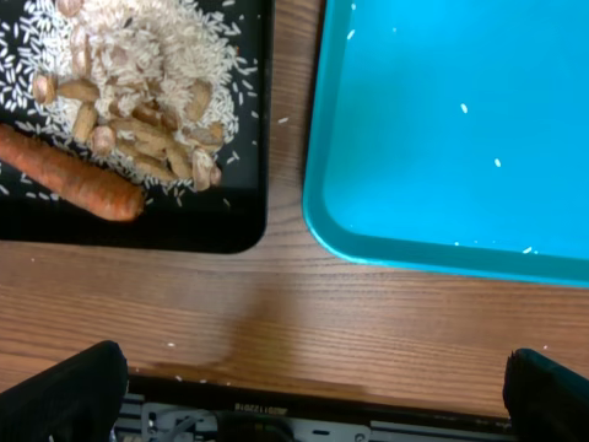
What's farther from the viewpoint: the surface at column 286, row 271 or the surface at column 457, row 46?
surface at column 286, row 271
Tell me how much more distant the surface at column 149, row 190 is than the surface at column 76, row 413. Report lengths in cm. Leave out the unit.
19.2
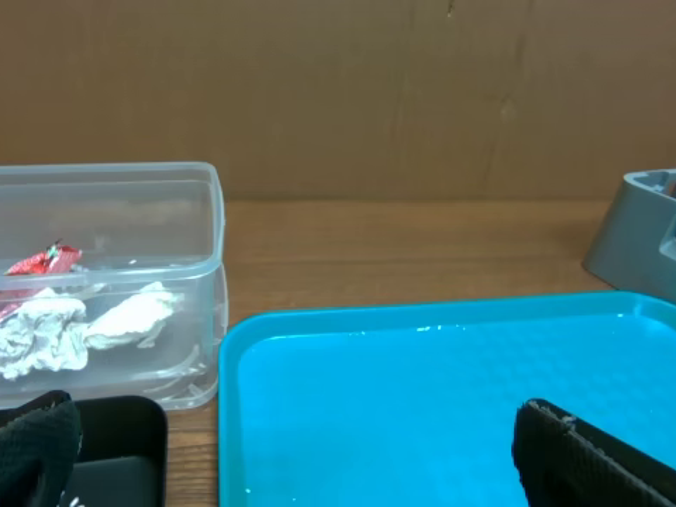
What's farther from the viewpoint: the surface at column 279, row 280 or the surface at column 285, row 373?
surface at column 279, row 280
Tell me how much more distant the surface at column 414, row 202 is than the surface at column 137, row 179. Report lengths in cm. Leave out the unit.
25.6
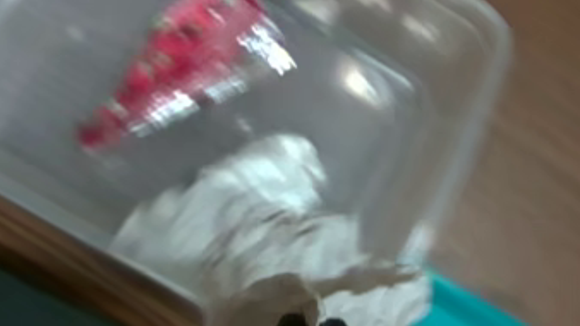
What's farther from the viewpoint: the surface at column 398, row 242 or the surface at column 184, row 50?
surface at column 184, row 50
